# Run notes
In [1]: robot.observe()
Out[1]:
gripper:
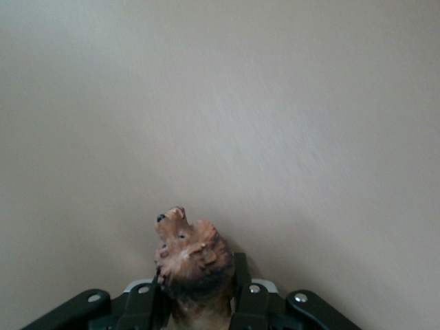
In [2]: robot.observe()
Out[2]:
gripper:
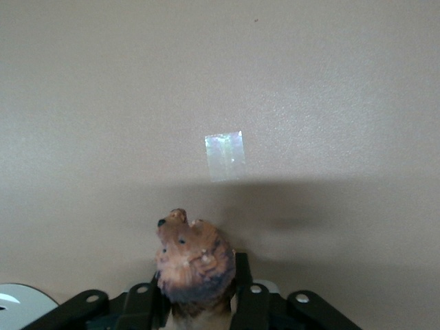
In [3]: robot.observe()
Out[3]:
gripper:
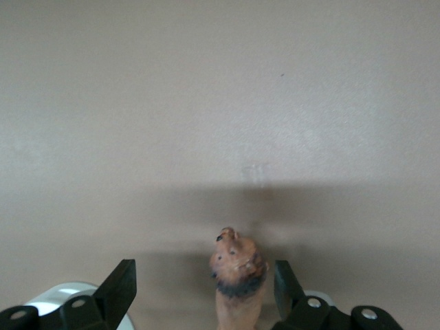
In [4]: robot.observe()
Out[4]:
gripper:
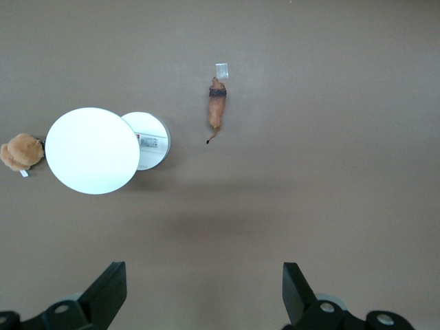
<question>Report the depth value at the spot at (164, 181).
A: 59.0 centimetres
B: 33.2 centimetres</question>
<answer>A</answer>
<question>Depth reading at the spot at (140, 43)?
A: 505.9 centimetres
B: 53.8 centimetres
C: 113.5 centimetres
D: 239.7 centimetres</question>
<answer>B</answer>
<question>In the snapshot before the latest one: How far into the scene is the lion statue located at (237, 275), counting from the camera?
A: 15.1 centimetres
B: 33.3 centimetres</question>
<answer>A</answer>
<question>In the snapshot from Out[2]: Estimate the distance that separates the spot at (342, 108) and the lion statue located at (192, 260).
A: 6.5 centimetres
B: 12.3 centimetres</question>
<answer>B</answer>
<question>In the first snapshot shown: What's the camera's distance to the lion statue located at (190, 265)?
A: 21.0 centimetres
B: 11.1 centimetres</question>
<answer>B</answer>
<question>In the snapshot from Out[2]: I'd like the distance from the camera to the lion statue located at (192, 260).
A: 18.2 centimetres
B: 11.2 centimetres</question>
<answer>B</answer>
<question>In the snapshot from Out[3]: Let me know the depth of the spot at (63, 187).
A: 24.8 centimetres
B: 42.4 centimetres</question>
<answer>A</answer>
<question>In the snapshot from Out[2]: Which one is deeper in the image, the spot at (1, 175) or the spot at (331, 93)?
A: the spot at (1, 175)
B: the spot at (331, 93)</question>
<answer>A</answer>
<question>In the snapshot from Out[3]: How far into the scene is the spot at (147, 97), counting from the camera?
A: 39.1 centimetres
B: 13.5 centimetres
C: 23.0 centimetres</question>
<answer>C</answer>
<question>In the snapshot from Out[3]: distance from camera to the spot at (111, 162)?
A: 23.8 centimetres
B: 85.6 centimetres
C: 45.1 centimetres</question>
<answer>A</answer>
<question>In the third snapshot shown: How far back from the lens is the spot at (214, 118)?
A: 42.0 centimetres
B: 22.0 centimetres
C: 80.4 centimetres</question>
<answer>B</answer>
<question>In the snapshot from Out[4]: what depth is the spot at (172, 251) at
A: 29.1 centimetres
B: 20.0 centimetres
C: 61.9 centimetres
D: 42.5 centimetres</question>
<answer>C</answer>
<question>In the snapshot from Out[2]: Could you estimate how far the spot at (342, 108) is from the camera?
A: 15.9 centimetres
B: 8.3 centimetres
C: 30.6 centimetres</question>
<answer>A</answer>
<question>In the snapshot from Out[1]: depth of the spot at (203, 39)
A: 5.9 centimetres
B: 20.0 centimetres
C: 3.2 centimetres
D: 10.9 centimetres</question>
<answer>B</answer>
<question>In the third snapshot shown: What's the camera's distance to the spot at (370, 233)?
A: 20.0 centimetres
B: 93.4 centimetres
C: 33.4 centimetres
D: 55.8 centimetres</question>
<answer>A</answer>
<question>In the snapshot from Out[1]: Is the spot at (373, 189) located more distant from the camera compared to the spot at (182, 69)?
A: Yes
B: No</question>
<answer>B</answer>
